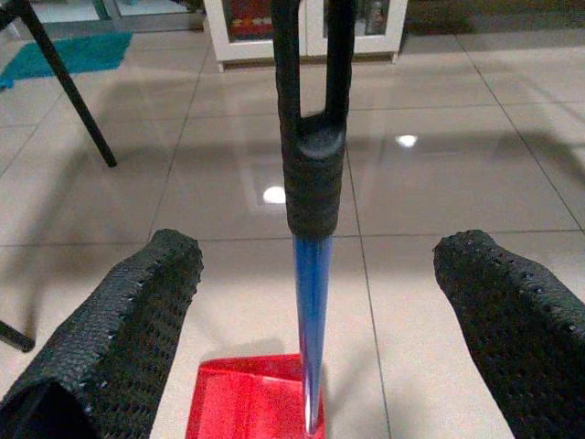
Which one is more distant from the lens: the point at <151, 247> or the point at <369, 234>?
the point at <369, 234>
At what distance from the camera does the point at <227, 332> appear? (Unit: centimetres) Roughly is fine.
approximately 80 centimetres
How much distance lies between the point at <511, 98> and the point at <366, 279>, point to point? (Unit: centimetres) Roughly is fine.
approximately 84 centimetres
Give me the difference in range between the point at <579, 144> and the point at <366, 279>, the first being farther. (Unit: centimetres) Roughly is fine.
approximately 21 centimetres
